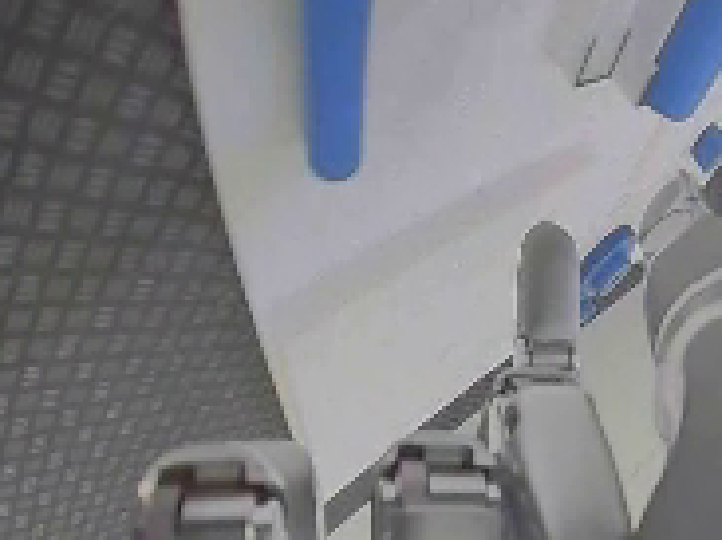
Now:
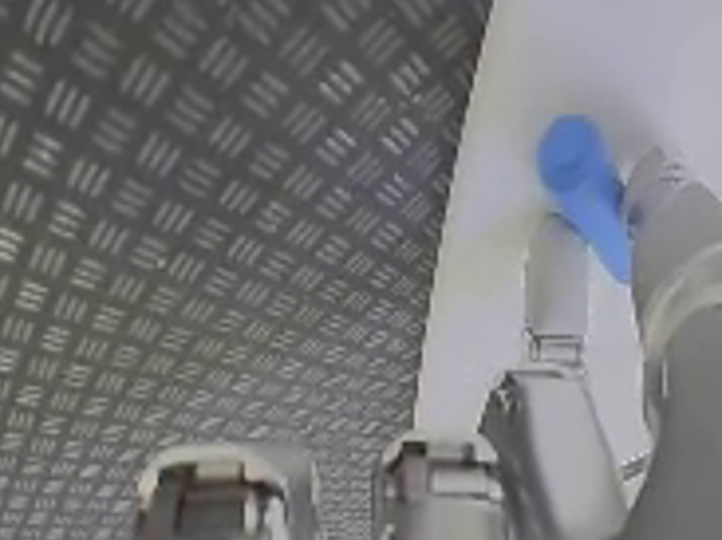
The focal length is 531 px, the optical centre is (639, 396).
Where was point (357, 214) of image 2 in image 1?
[110, 138]
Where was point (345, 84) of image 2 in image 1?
[55, 17]
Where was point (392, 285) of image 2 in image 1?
[174, 198]
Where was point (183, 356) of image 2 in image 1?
[0, 337]
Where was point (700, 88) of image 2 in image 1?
out of view
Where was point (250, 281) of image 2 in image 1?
[33, 240]
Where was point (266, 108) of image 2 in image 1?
out of view
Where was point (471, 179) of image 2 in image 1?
[207, 62]
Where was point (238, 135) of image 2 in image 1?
out of view
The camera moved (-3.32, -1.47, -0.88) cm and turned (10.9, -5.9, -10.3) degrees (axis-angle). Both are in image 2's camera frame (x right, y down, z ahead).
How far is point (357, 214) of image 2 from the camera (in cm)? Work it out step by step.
Match in image 1: (110, 138)
Lens distortion: too large to triangulate
Depth by eye ≈ 9.8 cm
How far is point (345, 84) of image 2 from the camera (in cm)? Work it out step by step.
Match in image 1: (55, 17)
Lens distortion: too large to triangulate
Depth by eye ≈ 7.5 cm
